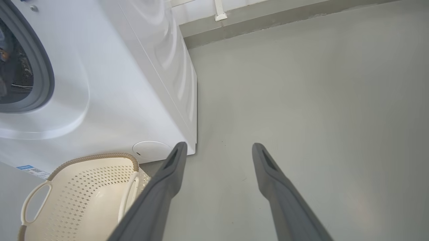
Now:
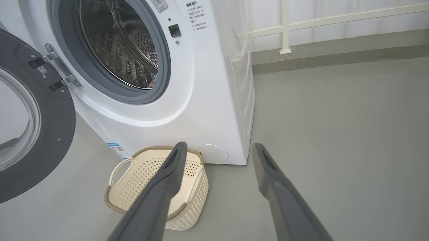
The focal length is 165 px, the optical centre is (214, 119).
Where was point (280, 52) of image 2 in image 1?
[215, 18]
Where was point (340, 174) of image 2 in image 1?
[287, 140]
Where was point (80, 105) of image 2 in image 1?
out of view
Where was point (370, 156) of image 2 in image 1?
[313, 116]
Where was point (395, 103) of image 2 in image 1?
[329, 57]
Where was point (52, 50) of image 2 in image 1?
out of view
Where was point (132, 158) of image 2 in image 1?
[48, 181]
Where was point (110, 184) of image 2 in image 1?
[23, 223]
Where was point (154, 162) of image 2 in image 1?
[83, 177]
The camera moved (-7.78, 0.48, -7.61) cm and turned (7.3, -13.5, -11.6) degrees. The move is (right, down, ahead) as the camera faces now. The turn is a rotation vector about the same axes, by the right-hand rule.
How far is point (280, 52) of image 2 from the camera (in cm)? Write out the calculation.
In image 1: (215, 18)
Lens distortion: small
With the camera's turn undone = (215, 18) rotated by (-7.3, 13.5, 11.6) degrees = (271, 47)
Parallax in x = 271 - 280 = -9 px, too small to triangulate
Depth ≈ 100.6 cm
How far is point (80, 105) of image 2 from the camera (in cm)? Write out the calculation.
In image 1: out of view, so can't triangulate
Depth ≈ 55.4 cm
